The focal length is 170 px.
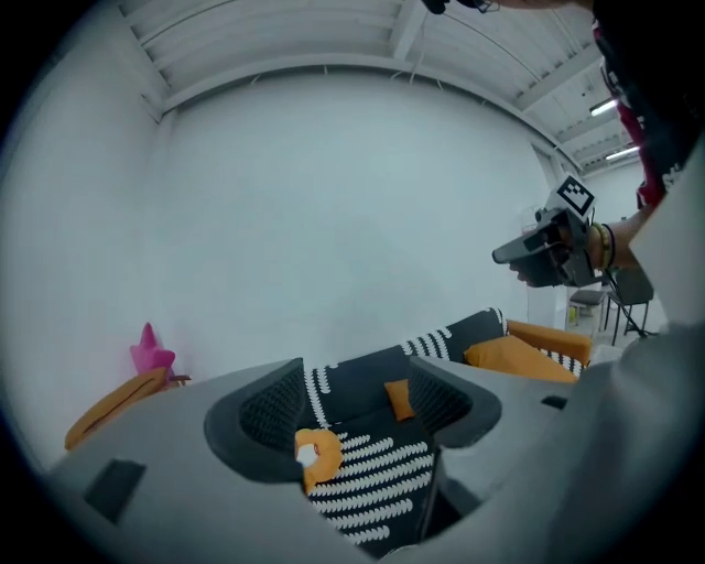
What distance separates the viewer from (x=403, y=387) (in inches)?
26.81

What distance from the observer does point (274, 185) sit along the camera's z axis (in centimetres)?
74.1

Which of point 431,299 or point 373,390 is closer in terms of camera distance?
point 373,390

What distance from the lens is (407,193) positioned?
0.866 meters

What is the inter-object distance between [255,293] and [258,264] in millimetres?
138

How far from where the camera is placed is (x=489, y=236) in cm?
97.1

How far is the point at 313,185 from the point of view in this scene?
0.777 meters

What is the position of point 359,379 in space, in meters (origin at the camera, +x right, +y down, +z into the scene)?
(0.018, 0.480, 0.724)

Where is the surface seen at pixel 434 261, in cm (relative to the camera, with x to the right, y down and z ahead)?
(44.5, -10.1, 88.7)

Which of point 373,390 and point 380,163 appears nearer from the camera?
point 373,390

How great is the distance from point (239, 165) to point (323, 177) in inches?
19.29

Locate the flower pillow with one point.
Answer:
(318, 454)

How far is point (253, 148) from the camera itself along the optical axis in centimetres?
71.4

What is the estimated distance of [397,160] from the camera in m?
0.859

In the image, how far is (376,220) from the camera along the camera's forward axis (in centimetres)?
83.2

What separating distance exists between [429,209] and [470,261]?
0.427 m

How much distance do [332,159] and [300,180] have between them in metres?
0.218

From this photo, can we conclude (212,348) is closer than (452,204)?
Yes
